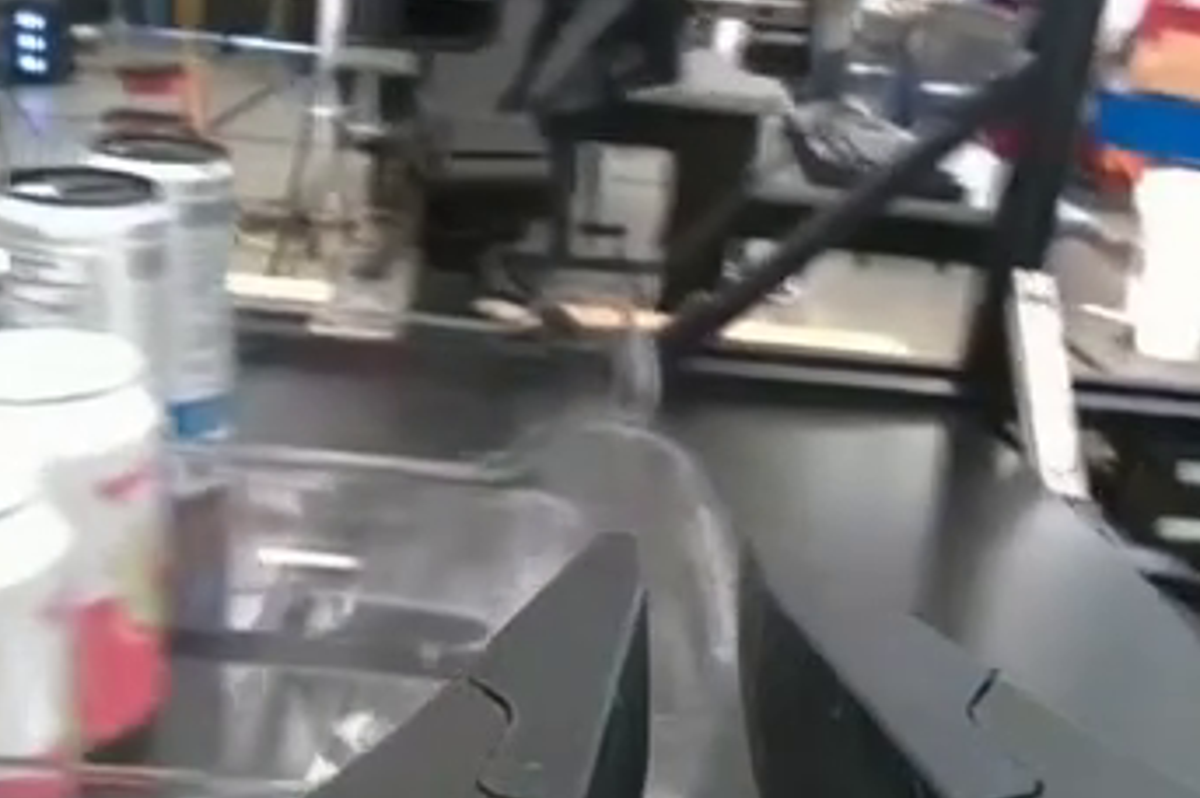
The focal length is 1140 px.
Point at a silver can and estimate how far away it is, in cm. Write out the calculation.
Pixel: (75, 218)
Opposite edges: (10, 259), (167, 268)
Size in the image = sqrt((167 - 10)**2 + (268 - 259)**2) = 157 px
True size ~ 5.4 cm
Depth = focal length * true size / size in the image = 1140 * 5.4 / 157 = 39.2 cm
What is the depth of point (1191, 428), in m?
0.769
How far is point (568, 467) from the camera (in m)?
0.603
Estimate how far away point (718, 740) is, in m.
0.413
